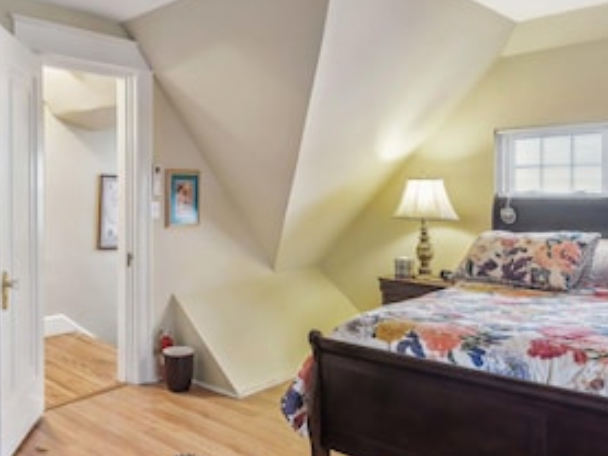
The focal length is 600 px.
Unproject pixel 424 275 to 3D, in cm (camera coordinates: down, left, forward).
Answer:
(34, -82, 470)

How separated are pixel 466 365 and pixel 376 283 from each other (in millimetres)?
2608

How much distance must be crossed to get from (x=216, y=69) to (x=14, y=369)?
2.07 m

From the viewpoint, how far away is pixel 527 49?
14.9ft

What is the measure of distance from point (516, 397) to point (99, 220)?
3.77 meters

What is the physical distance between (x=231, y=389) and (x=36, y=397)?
1.27 metres

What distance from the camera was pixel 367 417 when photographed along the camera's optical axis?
268cm

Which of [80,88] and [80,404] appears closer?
[80,404]

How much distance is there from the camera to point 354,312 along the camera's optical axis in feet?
17.3

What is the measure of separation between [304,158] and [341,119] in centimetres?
33

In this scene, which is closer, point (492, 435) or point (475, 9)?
point (492, 435)

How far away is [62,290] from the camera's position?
520 centimetres

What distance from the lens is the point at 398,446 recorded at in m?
2.62

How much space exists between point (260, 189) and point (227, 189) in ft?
1.13

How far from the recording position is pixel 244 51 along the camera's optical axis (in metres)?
3.38

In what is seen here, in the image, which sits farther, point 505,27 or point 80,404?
point 505,27

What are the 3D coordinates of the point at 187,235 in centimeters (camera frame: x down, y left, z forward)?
(5, 84, 418)

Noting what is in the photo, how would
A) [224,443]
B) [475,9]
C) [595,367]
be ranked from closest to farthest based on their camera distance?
[595,367] → [224,443] → [475,9]

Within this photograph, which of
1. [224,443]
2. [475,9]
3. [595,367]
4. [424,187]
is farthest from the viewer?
[424,187]

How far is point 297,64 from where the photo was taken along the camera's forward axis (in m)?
3.27

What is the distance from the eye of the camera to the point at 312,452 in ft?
8.95

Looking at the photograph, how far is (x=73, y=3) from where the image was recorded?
10.6ft

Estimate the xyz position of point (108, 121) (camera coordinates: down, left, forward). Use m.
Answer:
(-0.92, 1.69, 4.90)
